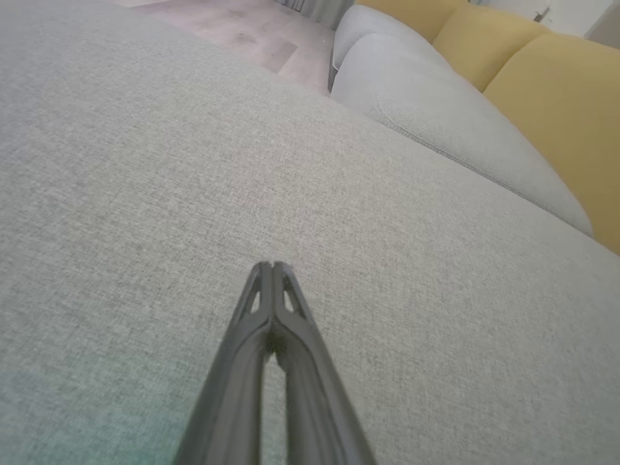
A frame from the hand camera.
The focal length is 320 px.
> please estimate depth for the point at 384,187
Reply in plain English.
Its depth is about 25.4 centimeters.
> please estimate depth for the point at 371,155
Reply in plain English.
Its depth is about 28.9 centimeters.
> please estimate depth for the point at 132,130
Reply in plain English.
Its depth is about 17.4 centimeters.
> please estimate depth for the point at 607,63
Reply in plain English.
Its depth is about 98.8 centimeters.
